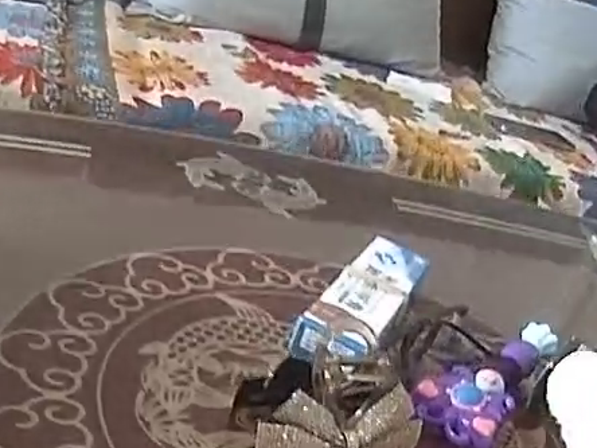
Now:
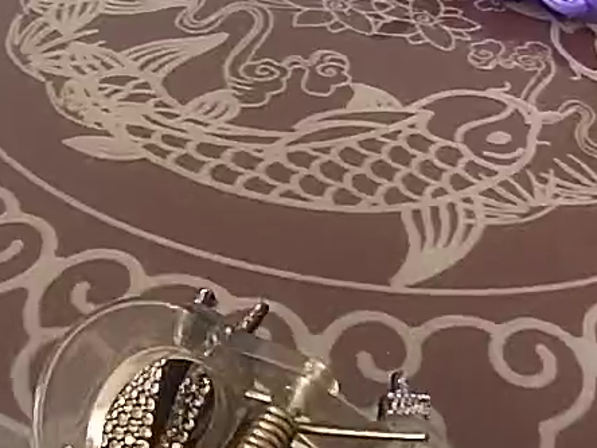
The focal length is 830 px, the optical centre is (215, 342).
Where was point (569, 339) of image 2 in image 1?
out of view
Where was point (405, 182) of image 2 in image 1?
out of view
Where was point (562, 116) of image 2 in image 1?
out of view
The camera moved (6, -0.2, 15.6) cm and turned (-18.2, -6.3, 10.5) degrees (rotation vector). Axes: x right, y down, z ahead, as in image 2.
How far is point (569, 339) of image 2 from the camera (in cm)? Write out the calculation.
In image 1: out of view, so can't triangulate
Depth ≈ 16.2 cm
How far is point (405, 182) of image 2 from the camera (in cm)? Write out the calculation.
In image 1: out of view, so can't triangulate
Depth ≈ 18.8 cm
